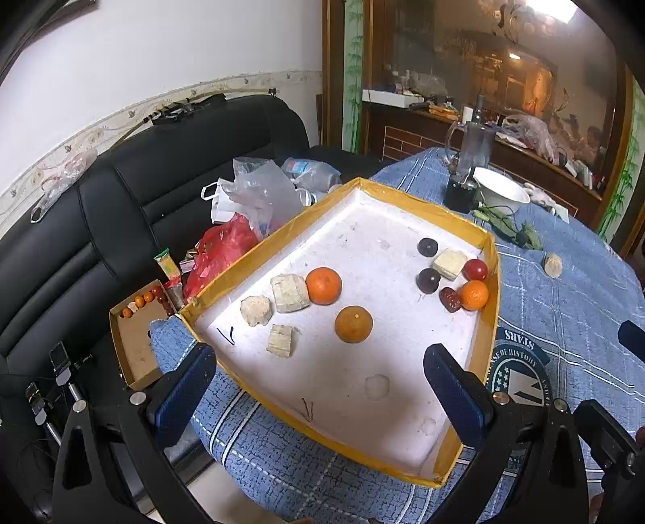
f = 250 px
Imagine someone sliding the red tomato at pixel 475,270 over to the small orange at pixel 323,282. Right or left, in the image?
Left
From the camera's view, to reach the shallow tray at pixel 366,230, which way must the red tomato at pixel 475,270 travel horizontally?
Left
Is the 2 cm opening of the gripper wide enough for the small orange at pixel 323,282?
No
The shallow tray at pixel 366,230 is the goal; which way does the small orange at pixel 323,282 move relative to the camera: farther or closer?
Farther
